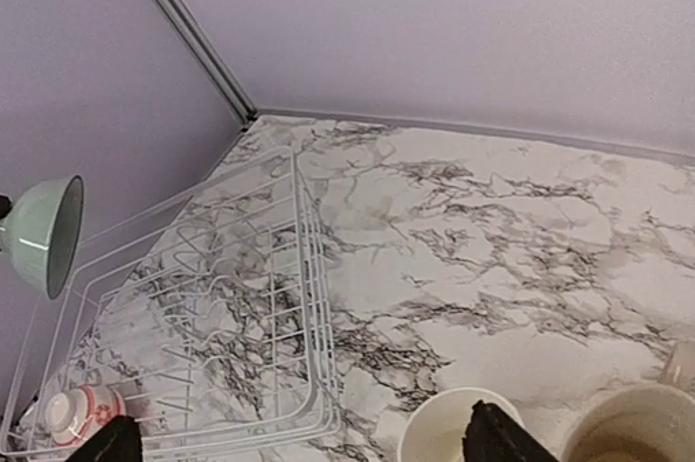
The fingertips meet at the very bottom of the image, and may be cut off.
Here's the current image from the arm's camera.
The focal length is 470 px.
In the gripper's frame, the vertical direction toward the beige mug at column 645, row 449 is down.
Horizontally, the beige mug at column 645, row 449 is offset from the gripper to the right.
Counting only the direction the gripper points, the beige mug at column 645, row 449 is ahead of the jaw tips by 6.2 cm.
